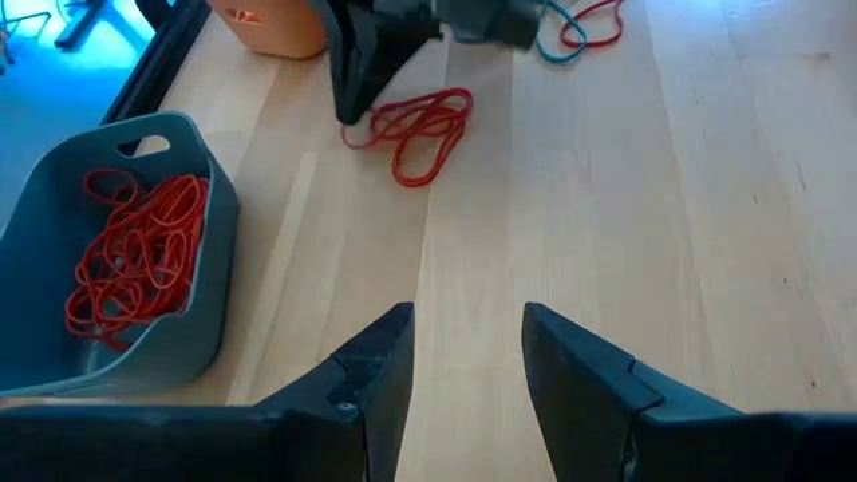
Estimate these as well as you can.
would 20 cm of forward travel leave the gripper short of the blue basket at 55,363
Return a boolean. False
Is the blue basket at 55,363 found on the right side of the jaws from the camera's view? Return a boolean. False
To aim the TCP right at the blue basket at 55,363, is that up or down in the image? Down.
